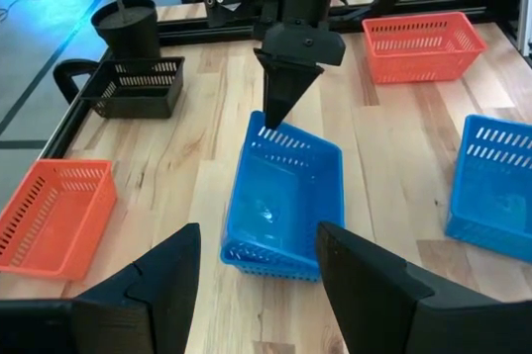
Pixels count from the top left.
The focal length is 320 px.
Prompt: Considering only the vertical axis of the image, is the black basket located at (133, 87) down or up from the orange basket located at (41, 242)?
Response: up

Prompt: Toward the orange basket located at (41, 242): must the black basket located at (133, 87) shift left or right in the frame?
Response: left

Prompt: Moving the orange basket located at (41, 242) so it sits at the black basket located at (133, 87): farther from the camera, or closer to the camera?
Response: farther

Prompt: With the gripper camera view in mind, would the orange basket located at (41, 242) be narrower than 0.28 m?
Response: yes

